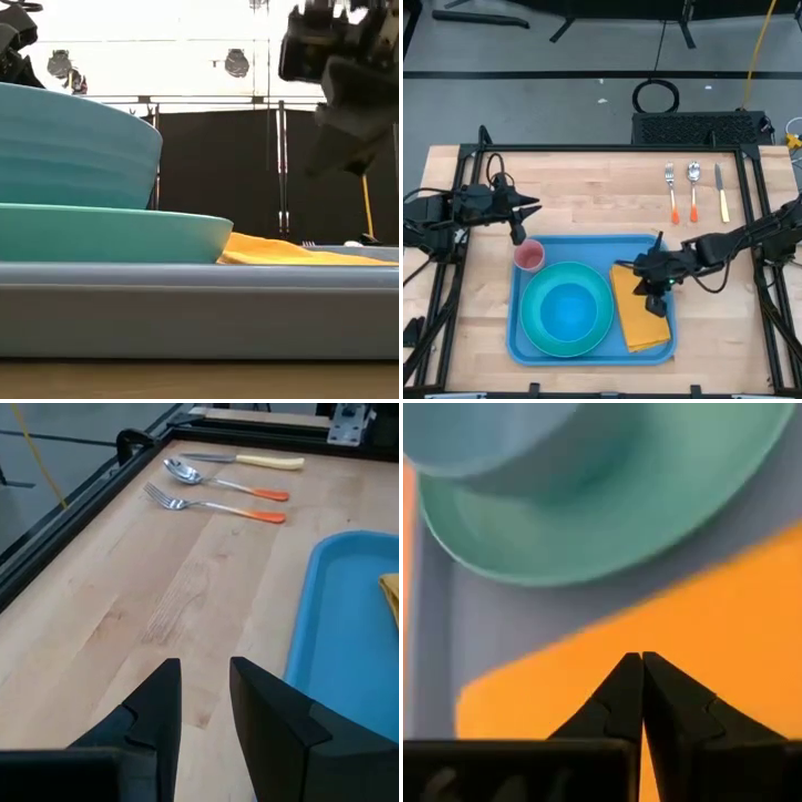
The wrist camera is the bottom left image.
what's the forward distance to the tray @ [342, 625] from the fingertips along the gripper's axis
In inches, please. 9.1 in from the fingertips.
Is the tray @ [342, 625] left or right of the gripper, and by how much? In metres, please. About 0.162 m right.
